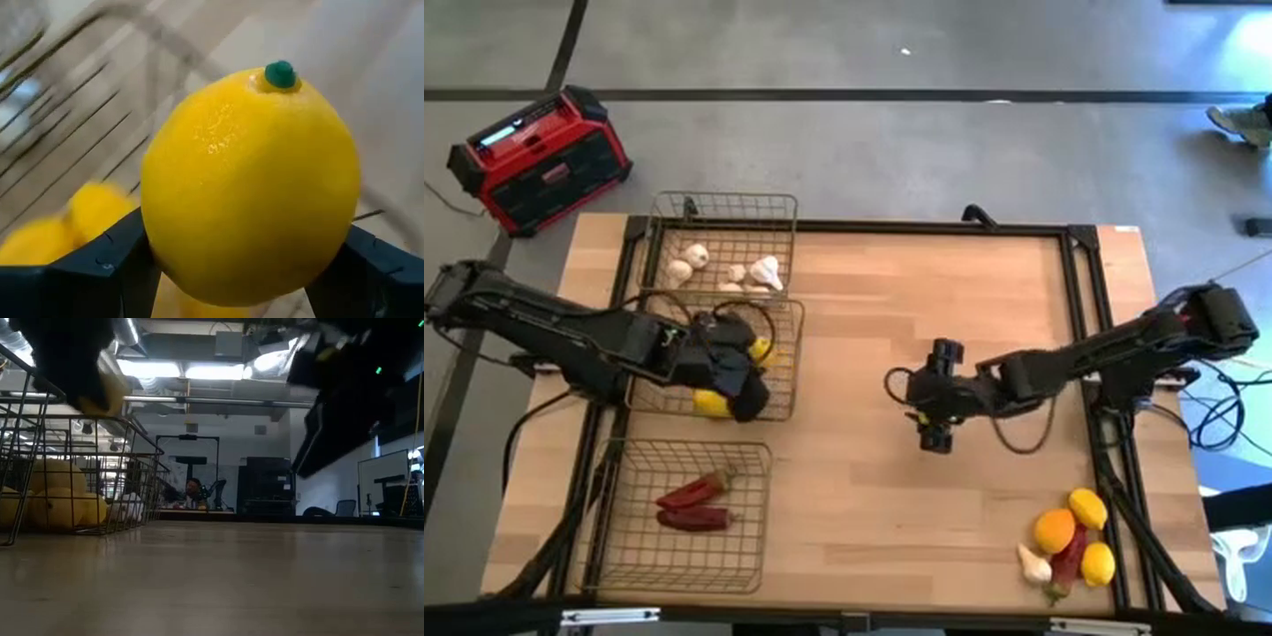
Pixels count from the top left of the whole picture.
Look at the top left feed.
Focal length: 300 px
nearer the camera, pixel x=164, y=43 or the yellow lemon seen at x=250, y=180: yellow lemon seen at x=250, y=180
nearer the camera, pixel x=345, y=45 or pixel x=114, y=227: pixel x=114, y=227
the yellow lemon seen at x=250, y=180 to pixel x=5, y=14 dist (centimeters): 38.0
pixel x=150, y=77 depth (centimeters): 30.7
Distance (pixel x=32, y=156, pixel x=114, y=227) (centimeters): 23.7
